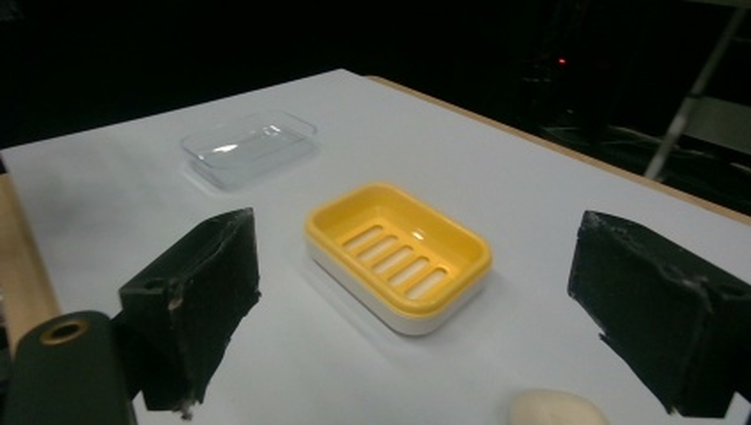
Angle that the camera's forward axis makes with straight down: 53°
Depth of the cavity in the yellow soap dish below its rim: 2.7 cm
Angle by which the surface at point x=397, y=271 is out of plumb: 88°
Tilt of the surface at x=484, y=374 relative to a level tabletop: 0°
